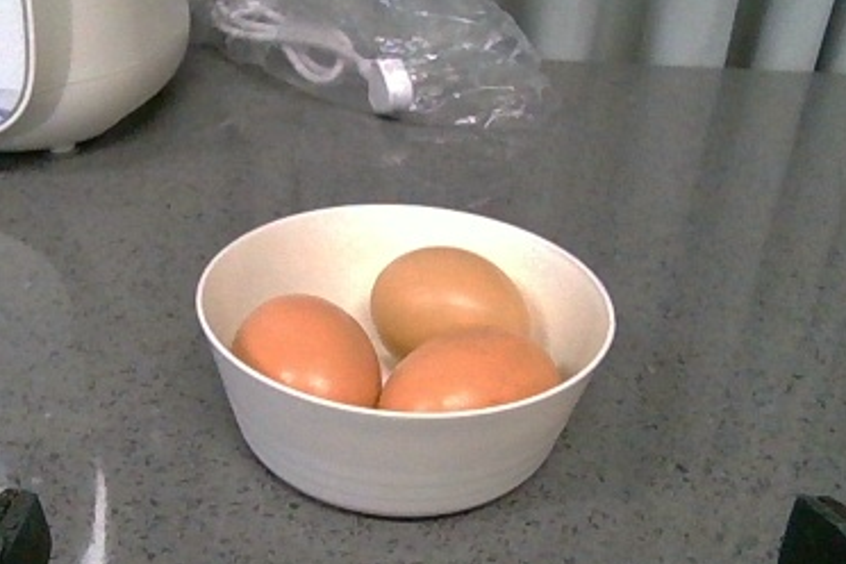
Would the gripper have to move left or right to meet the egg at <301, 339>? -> left
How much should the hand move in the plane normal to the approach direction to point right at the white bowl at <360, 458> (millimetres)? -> right: 1 mm, down: 75 mm
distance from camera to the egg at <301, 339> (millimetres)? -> 250 mm
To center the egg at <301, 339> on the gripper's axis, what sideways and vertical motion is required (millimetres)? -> left: 15 mm, down: 61 mm
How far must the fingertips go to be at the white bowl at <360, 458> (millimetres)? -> 127 mm
